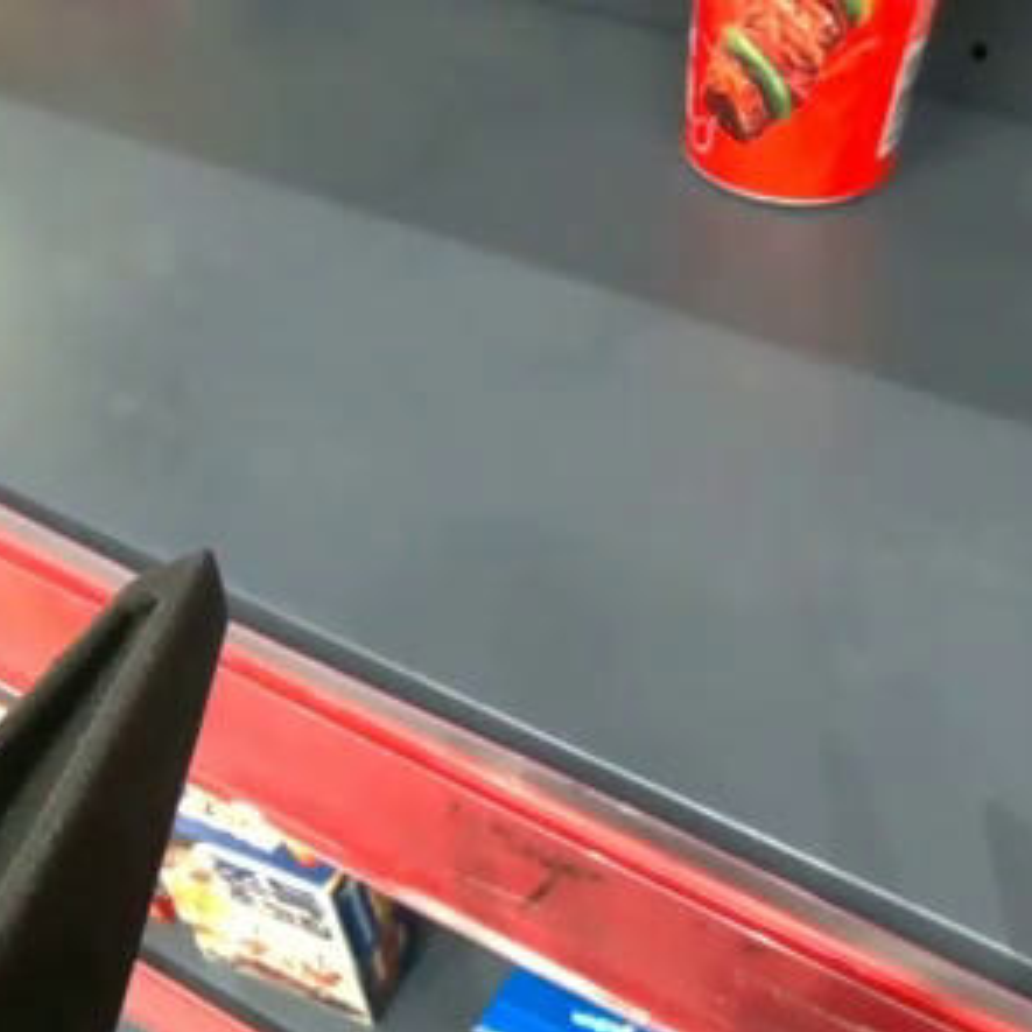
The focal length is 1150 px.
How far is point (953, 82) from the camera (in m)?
0.399
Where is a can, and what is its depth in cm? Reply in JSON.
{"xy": [799, 64], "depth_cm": 33.3}
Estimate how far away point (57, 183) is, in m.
0.356
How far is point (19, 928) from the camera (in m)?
0.077
